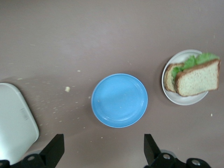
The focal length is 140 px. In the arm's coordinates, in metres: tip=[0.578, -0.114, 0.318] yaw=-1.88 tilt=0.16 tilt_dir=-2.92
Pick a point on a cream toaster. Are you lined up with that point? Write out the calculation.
Cream toaster: pixel (13, 119)
Where the gripper would land: (102, 83)
Offset right in the image ~ -0.254 m
Offset up in the image ~ -0.075 m
Image right, in the arm's axes = (cos(yaw), sin(yaw)) = (cos(-1.88), sin(-1.88)) = (-0.304, -0.953)
Image up, in the arm's axes = (-sin(yaw), cos(yaw)) = (0.953, -0.304)
Move = offset right * image right + offset up * image up = -0.254 * (-0.304, -0.953) + (-0.075) * (0.953, -0.304) = (0.006, 0.265) m
Target = tip + move = (0.578, -0.114) + (0.006, 0.265) = (0.584, 0.151) m
Distance to move = sqrt(0.006**2 + 0.265**2) = 0.265 m
Lined up (within 0.02 m)? 0.265 >= 0.02, so no
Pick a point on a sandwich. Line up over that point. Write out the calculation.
Sandwich: pixel (196, 78)
Where the gripper would land: (102, 83)
Offset right in the image ~ 0.305 m
Offset up in the image ~ 0.017 m
Image right, in the arm's axes = (cos(yaw), sin(yaw)) = (cos(-1.88), sin(-1.88)) = (-0.304, -0.953)
Image up, in the arm's axes = (-sin(yaw), cos(yaw)) = (0.953, -0.304)
Move = offset right * image right + offset up * image up = 0.305 * (-0.304, -0.953) + 0.017 * (0.953, -0.304) = (-0.077, -0.296) m
Target = tip + move = (0.578, -0.114) + (-0.077, -0.296) = (0.501, -0.410) m
Distance to move = sqrt((-0.077)**2 + (-0.296)**2) = 0.306 m
Lined up already (within 0.02 m)? 0.306 >= 0.02, so no
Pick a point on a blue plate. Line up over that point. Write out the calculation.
Blue plate: pixel (119, 100)
Where the gripper would land: (102, 83)
Offset right in the image ~ 0.059 m
Offset up in the image ~ -0.065 m
Image right, in the arm's axes = (cos(yaw), sin(yaw)) = (cos(-1.88), sin(-1.88)) = (-0.304, -0.953)
Image up, in the arm's axes = (-sin(yaw), cos(yaw)) = (0.953, -0.304)
Move = offset right * image right + offset up * image up = 0.059 * (-0.304, -0.953) + (-0.065) * (0.953, -0.304) = (-0.080, -0.036) m
Target = tip + move = (0.578, -0.114) + (-0.080, -0.036) = (0.498, -0.150) m
Distance to move = sqrt((-0.080)**2 + (-0.036)**2) = 0.088 m
Lined up already (within 0.02 m)? 0.088 >= 0.02, so no
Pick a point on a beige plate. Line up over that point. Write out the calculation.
Beige plate: pixel (181, 101)
Where the gripper would land: (102, 83)
Offset right in the image ~ 0.296 m
Offset up in the image ~ -0.081 m
Image right, in the arm's axes = (cos(yaw), sin(yaw)) = (cos(-1.88), sin(-1.88)) = (-0.304, -0.953)
Image up, in the arm's axes = (-sin(yaw), cos(yaw)) = (0.953, -0.304)
Move = offset right * image right + offset up * image up = 0.296 * (-0.304, -0.953) + (-0.081) * (0.953, -0.304) = (-0.167, -0.257) m
Target = tip + move = (0.578, -0.114) + (-0.167, -0.257) = (0.411, -0.371) m
Distance to move = sqrt((-0.167)**2 + (-0.257)**2) = 0.306 m
Lined up already (within 0.02 m)? 0.306 >= 0.02, so no
